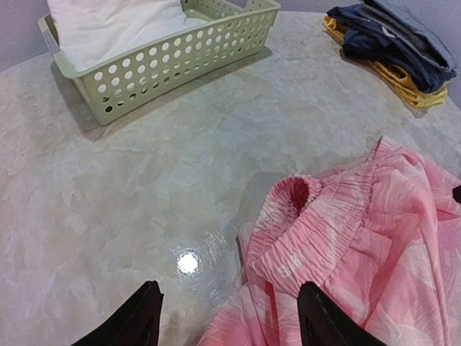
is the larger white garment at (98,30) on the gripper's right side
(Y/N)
N

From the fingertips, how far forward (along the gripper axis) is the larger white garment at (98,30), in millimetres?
Approximately 257 millimetres

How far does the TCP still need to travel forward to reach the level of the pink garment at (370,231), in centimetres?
Approximately 4.7 centimetres

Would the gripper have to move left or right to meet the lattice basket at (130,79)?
Left

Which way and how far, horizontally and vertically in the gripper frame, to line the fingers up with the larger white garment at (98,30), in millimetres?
Left 179 millimetres and up 147 millimetres

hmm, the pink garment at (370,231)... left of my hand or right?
Right

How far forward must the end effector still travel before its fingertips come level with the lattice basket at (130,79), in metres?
Approximately 0.177 metres

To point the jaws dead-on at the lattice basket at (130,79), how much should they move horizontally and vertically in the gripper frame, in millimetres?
Left 99 millimetres and up 75 millimetres

